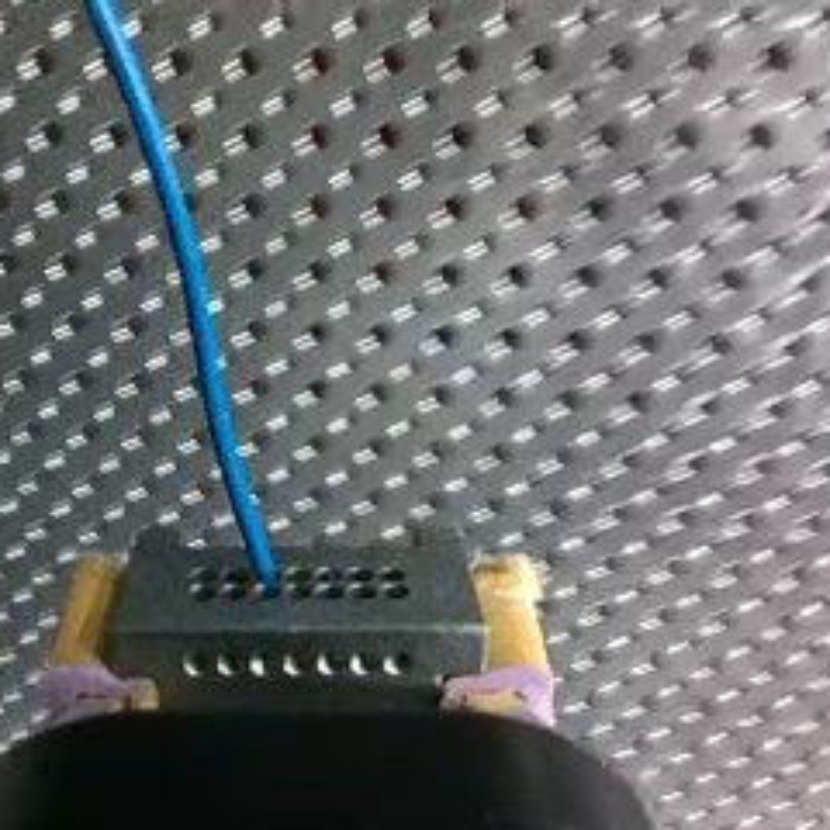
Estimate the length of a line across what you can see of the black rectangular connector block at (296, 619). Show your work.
Real size ≈ 3.9 cm
Edge pixels: (105, 619), (482, 619)
Size in pixels = 482 - 105 = 377 px
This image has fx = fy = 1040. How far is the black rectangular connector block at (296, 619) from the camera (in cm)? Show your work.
Distance = focal length × real size / size in pixels = 1040 × 3.9 / 377 = 10.8 cm
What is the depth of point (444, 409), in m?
0.329
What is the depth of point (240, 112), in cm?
29.3
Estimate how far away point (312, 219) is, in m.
0.306
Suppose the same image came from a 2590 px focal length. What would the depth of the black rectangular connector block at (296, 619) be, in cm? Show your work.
Distance = focal length × real size / size in pixels = 2590 × 3.9 / 377 = 26.8 cm
